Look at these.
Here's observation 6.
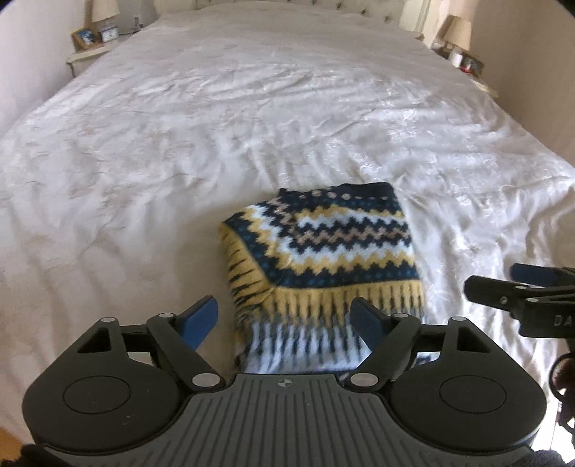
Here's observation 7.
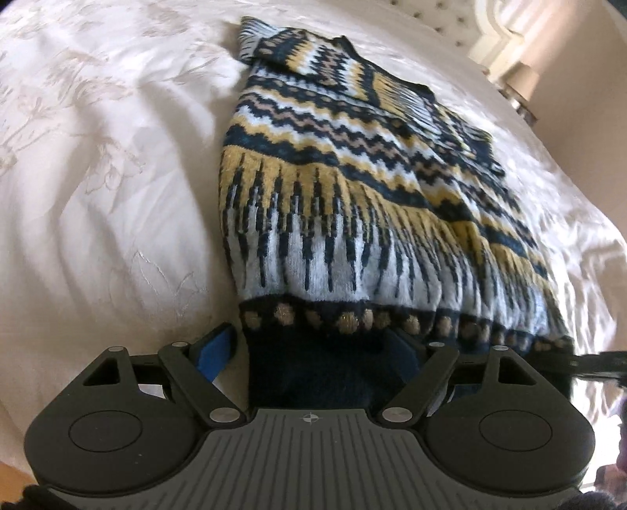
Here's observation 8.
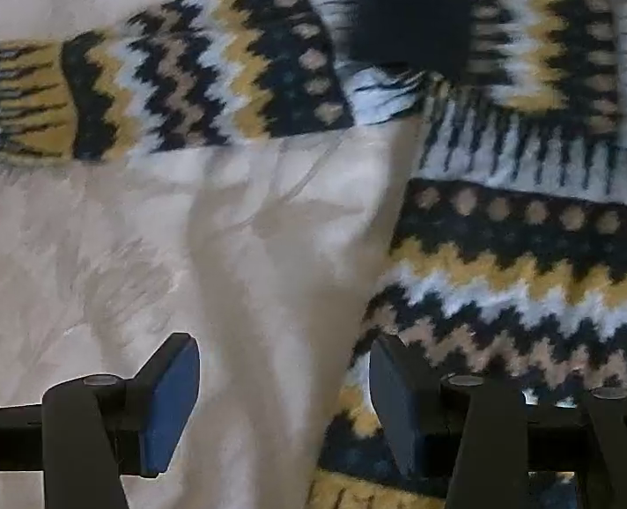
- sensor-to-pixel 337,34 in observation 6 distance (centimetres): 92.9
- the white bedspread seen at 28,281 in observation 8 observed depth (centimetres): 29.4
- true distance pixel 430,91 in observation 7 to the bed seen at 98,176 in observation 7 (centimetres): 48.8
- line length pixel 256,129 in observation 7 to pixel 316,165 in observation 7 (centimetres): 4.6
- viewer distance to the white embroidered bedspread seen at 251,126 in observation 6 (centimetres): 44.2
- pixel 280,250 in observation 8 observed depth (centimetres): 29.6
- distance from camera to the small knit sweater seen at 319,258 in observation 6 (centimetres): 26.9
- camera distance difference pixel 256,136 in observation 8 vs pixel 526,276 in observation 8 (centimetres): 4.9
